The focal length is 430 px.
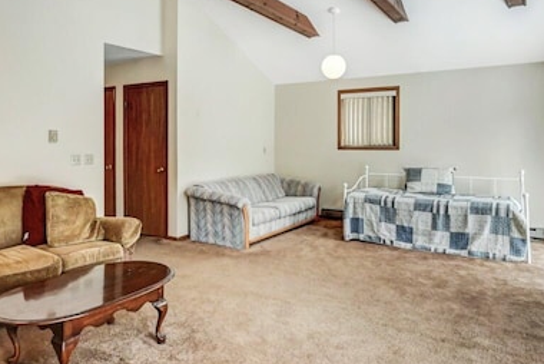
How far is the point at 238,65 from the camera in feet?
20.8

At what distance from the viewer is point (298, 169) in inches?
286

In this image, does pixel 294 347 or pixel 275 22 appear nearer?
pixel 294 347

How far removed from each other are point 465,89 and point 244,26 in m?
3.17

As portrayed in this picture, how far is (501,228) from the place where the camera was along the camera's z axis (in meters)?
4.89

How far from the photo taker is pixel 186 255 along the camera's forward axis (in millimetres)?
4785

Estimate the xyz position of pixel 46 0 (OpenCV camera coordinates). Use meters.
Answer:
(-2.17, -1.74, 3.85)

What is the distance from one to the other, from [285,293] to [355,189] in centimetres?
268

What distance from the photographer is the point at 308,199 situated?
6.49 m

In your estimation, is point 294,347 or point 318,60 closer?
point 294,347

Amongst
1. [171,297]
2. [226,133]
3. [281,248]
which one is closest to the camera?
[171,297]

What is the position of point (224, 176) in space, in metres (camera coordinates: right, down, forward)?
(-0.70, -0.09, 6.12)

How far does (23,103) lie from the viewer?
3.77 meters

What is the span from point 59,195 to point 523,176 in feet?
17.4

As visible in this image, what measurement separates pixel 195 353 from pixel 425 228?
3481mm

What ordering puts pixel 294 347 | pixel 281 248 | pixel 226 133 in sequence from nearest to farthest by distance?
pixel 294 347, pixel 281 248, pixel 226 133

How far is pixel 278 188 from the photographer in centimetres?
680

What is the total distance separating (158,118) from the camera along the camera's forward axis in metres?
5.37

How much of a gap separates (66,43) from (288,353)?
353 cm

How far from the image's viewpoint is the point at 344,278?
4150mm

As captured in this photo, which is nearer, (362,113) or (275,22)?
(275,22)

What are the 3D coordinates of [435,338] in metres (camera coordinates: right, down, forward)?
(1.06, 1.01, 2.95)

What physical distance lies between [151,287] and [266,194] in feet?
12.8
